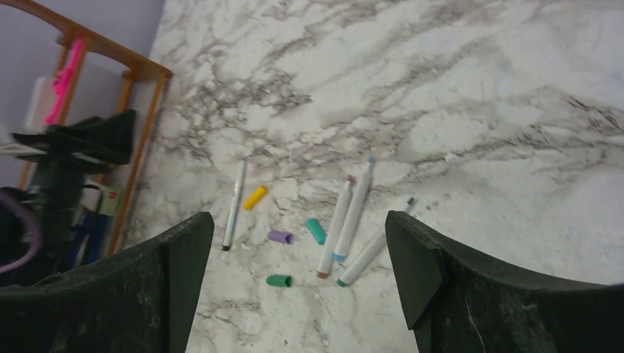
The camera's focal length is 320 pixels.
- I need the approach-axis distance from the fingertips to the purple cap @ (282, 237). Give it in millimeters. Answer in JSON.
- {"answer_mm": 104}
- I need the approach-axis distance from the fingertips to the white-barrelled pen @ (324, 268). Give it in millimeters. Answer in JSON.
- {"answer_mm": 57}
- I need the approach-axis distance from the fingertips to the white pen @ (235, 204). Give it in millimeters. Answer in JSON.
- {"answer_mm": 175}
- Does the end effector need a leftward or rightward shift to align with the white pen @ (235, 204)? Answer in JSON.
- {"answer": "left"}
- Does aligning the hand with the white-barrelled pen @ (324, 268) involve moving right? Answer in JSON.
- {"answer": true}
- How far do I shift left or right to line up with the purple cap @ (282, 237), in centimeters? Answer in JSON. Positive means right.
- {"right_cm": -2.9}
